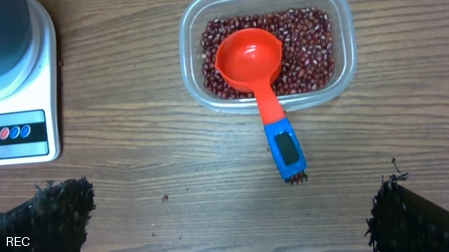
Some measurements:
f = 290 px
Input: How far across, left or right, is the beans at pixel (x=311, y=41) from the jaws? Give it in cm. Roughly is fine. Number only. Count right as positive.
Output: +8
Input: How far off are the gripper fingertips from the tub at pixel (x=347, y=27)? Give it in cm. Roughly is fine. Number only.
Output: 21
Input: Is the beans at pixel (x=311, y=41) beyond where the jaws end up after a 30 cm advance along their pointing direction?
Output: No.
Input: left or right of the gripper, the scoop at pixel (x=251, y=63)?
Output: right
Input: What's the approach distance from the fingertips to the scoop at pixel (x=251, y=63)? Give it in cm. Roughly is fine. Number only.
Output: 21
